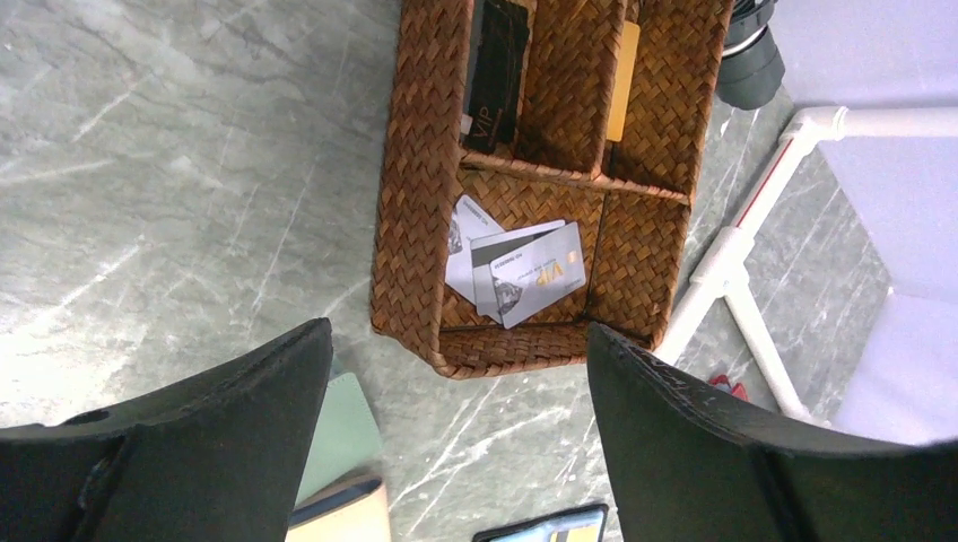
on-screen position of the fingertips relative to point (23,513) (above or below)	above
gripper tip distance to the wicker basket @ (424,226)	0.102 meters
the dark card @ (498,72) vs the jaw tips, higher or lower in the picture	higher
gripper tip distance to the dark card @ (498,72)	0.218 meters
